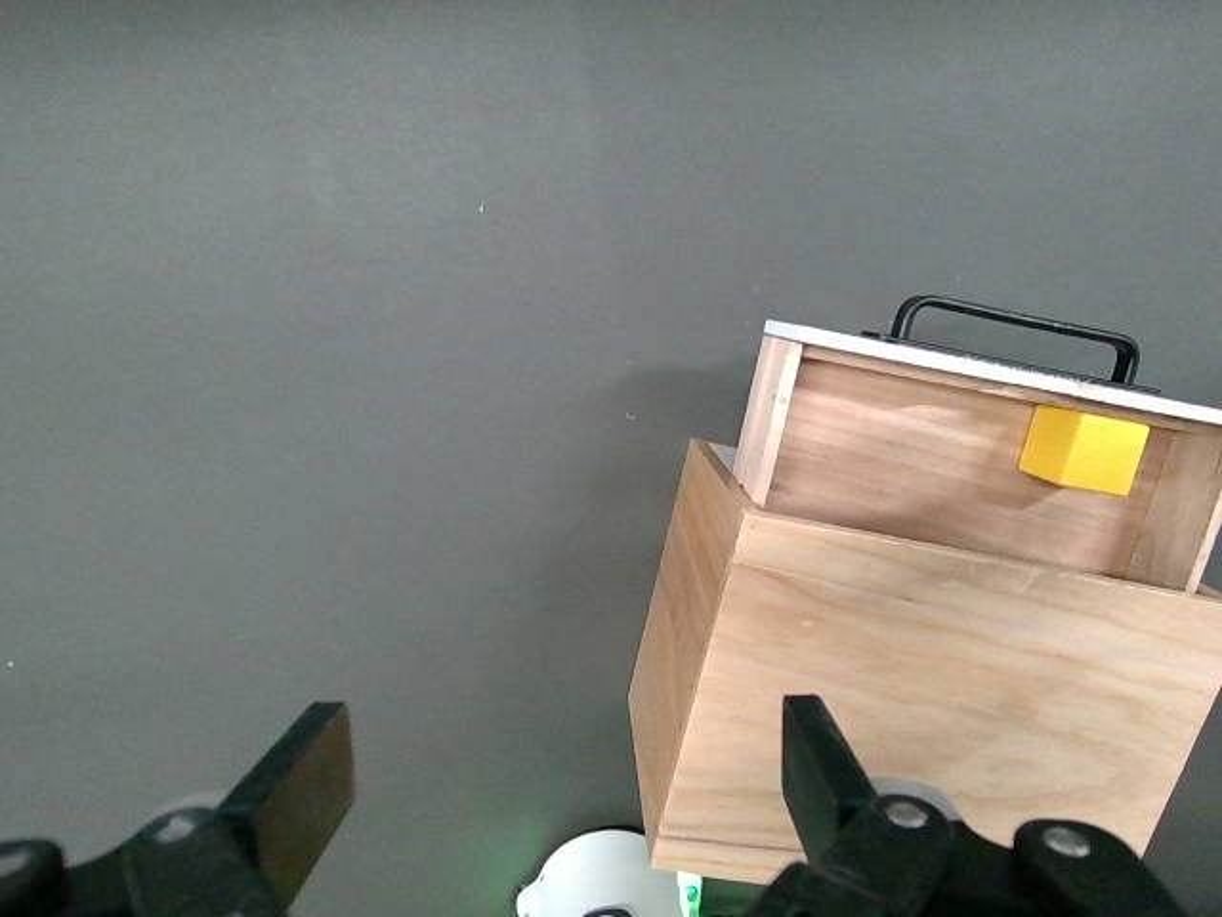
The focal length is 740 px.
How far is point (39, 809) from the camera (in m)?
0.696
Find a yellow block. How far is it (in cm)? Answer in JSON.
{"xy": [1079, 449], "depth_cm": 46.7}
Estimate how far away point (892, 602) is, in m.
0.452
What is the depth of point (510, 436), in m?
0.628
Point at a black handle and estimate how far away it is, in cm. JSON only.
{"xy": [1127, 348], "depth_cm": 47.4}
